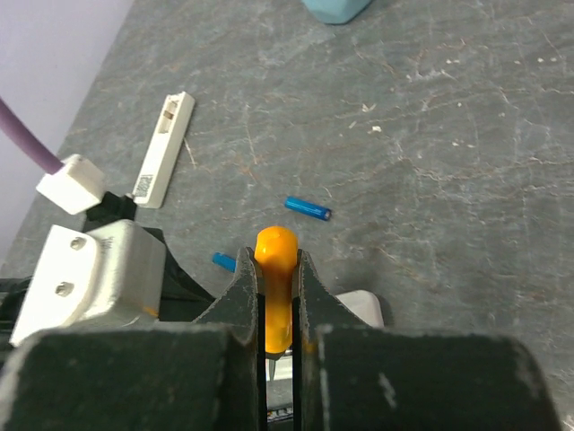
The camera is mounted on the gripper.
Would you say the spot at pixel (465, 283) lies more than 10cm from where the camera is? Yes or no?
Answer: Yes.
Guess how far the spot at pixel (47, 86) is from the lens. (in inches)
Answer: Approx. 26.1in.
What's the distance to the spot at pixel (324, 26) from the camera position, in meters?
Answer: Approx. 0.366m.
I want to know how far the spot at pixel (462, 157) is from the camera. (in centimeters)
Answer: Approx. 24.4cm.
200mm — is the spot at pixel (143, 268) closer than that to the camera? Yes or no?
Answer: Yes.
